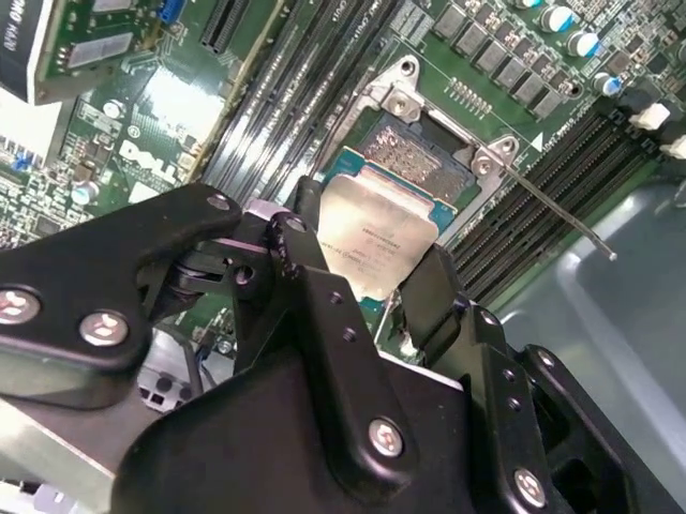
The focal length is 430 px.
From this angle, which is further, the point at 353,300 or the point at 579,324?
the point at 579,324

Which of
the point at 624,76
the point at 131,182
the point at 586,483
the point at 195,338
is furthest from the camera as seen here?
the point at 195,338

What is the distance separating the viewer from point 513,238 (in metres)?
0.21

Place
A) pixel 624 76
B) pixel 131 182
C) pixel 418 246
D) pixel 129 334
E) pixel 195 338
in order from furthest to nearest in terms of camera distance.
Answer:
1. pixel 195 338
2. pixel 131 182
3. pixel 624 76
4. pixel 418 246
5. pixel 129 334

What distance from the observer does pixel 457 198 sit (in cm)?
19.7

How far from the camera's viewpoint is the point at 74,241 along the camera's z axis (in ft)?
0.23

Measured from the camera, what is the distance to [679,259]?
0.544 feet

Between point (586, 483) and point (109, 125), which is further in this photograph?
point (109, 125)

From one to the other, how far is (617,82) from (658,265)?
0.07 metres

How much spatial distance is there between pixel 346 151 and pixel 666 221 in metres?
0.14

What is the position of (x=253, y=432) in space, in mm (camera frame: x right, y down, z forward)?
(-13, 26, 61)

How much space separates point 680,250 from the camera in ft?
0.55

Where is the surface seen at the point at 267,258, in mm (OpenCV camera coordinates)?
(-18, 1, 106)

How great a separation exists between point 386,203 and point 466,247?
3.48 inches

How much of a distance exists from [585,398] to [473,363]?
31 millimetres

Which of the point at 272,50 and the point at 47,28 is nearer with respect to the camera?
the point at 47,28

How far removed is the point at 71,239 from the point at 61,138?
14.6cm

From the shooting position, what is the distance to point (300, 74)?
170 mm

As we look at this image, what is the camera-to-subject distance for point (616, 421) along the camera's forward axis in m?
0.15

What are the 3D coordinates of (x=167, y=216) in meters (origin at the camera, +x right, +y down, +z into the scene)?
(-0.037, -0.008, 0.090)

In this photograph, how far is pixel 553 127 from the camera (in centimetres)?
18.0

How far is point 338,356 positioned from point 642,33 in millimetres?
178

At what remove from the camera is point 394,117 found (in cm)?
17.7
